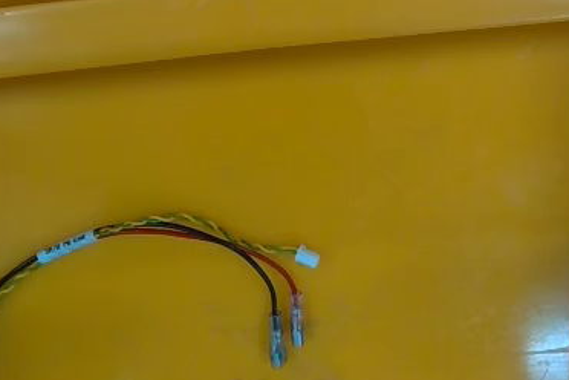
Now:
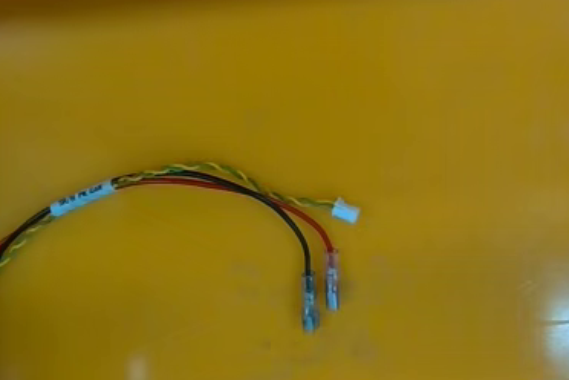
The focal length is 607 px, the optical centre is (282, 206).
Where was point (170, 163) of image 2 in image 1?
[147, 214]
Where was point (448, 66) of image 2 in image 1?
[397, 128]
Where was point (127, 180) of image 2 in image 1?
[108, 230]
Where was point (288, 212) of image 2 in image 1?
[255, 258]
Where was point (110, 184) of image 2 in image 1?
[93, 234]
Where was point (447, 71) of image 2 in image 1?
[396, 132]
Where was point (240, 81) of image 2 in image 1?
[211, 142]
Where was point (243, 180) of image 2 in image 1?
[214, 229]
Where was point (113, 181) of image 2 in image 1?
[96, 231]
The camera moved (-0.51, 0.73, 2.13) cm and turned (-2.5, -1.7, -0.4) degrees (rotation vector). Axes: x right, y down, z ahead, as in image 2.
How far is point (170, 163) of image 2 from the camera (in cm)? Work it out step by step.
In image 1: (147, 214)
Lens distortion: small
Without the rotation = (147, 214) rotated by (2.5, 1.7, 0.4) degrees = (166, 187)
Parallax in y = 187 - 163 = 24 px
Pixels from centre = 187 - 206 = -19 px
Depth = (focal length * move down - pixels from centre * move ahead) / parallax = (607 * 0.73 - (-19) * 2.13) / 24 = (443.11 - (-40.47)) / 24 = 483.58 / 24 = 20.1 cm
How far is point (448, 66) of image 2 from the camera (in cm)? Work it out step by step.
In image 1: (397, 128)
Lens distortion: small
Without the rotation = (397, 128) rotated by (2.5, 1.7, 0.4) degrees = (417, 101)
Parallax in y = 101 - 66 = 35 px
Pixels from centre = 101 - 206 = -105 px
Depth = (focal length * move down - pixels from centre * move ahead) / parallax = (607 * 0.73 - (-105) * 2.13) / 35 = (443.11 - (-223.65)) / 35 = 666.76 / 35 = 19.1 cm
